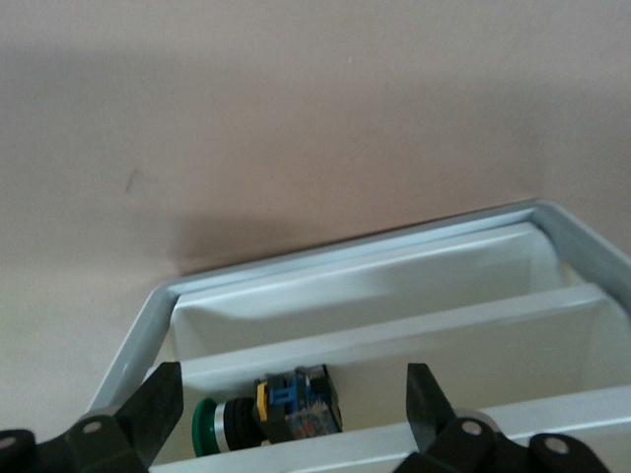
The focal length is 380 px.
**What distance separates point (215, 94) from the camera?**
around 22.1 cm

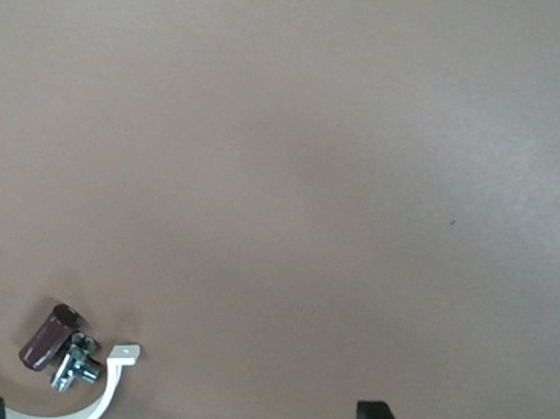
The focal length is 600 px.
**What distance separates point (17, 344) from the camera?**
around 54.3 cm

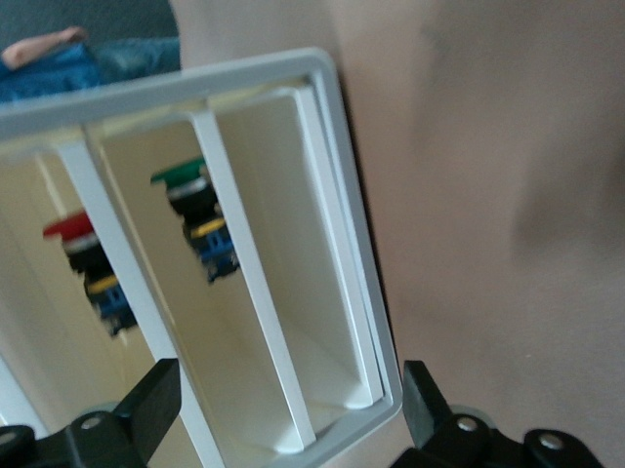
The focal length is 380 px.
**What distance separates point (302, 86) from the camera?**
around 23.4 cm

